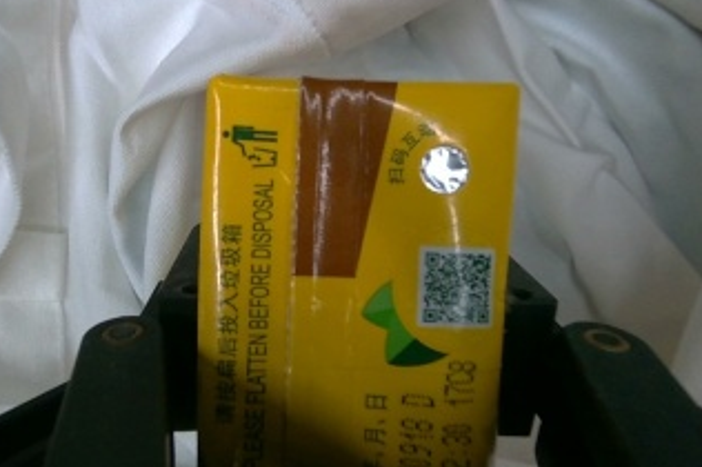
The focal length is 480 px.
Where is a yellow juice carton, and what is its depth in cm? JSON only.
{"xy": [360, 170], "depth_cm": 6.7}
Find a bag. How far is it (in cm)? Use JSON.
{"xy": [618, 30], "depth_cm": 14.9}
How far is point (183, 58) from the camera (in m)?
0.14
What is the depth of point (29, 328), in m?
0.16
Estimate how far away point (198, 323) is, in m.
0.07
